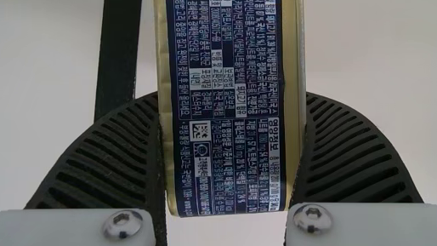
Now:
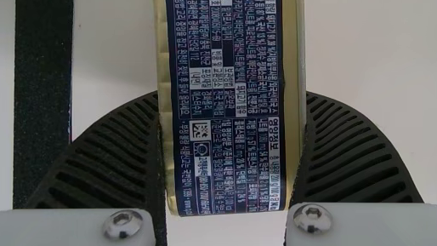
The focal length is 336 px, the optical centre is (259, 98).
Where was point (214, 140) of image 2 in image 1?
moved
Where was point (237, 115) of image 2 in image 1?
moved
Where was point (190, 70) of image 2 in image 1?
moved
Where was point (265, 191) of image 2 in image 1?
moved
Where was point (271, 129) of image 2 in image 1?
moved
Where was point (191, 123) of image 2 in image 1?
moved
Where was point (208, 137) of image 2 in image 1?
moved
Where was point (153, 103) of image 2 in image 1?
on the gripper
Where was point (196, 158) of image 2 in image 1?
moved
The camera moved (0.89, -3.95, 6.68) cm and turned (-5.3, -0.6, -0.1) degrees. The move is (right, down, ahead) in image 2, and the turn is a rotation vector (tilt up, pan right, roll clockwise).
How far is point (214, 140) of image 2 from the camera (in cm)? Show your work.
Match in image 1: it moved, so can't triangulate
Estimated depth ≈ 10.3 cm
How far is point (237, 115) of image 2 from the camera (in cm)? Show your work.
Match in image 1: it moved, so can't triangulate
Estimated depth ≈ 10.3 cm
